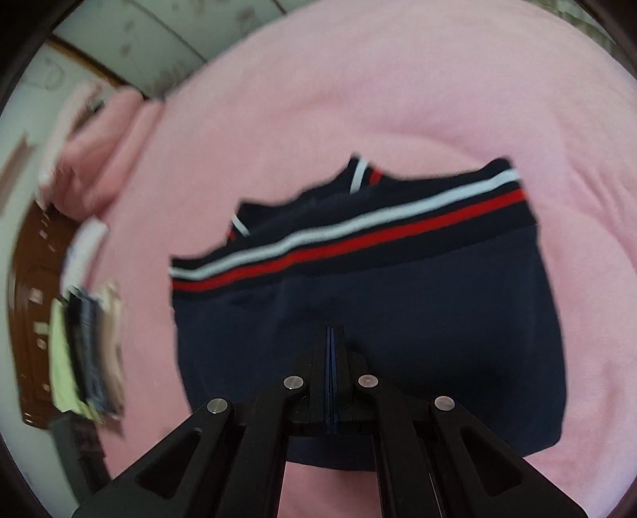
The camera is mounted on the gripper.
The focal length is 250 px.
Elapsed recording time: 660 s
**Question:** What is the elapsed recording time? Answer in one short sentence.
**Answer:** The elapsed recording time is 660 s.

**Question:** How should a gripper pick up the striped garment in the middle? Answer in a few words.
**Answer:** Pinch a fabric edge gently

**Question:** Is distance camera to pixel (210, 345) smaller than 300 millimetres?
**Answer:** yes

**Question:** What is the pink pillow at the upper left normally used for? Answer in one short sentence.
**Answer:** It is normally used to support the head while resting or sleeping.

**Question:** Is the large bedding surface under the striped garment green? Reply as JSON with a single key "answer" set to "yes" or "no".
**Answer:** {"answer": "no"}

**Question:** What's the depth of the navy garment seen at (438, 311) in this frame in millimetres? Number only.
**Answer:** 140

